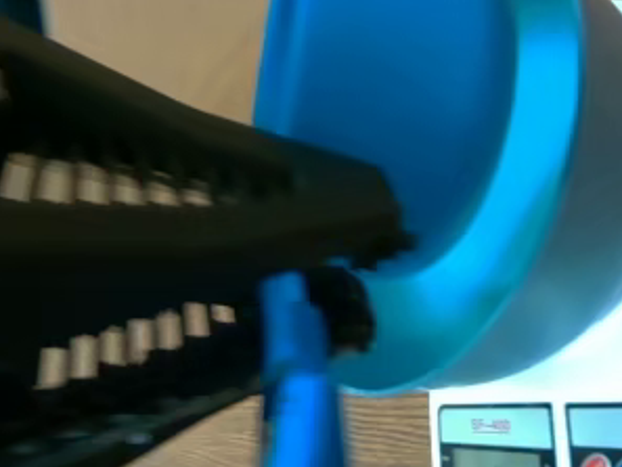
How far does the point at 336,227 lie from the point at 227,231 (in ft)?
0.057

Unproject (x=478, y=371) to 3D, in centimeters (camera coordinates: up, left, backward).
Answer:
(-4.2, -5.1, -20.7)

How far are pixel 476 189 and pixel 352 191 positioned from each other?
0.111 ft

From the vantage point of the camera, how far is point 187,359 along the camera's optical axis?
4.07 inches

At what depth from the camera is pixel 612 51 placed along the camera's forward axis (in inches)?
7.20

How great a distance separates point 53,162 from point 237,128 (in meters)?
0.029

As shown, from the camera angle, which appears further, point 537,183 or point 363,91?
point 537,183

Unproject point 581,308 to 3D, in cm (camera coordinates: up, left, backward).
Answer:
(-2.3, -8.2, -20.5)

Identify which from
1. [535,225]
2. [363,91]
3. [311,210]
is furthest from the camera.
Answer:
[535,225]

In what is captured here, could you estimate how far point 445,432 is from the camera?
306 millimetres

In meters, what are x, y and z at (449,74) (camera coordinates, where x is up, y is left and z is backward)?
(0.028, -0.024, -0.122)

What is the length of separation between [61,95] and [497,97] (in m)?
0.074

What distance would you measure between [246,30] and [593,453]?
2.005 feet

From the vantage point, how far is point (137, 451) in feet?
0.315

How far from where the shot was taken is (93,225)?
0.247ft

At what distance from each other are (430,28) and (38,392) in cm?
8.8

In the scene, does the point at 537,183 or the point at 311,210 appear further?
the point at 537,183

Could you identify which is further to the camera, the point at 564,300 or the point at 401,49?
the point at 564,300

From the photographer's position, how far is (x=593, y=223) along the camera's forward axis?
0.184 m

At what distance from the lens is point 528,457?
0.860ft

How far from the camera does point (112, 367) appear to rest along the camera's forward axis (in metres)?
0.101

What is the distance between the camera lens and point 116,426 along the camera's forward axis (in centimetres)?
9.4

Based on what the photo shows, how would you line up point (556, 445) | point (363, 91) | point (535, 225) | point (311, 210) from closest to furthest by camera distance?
point (311, 210) → point (363, 91) → point (535, 225) → point (556, 445)
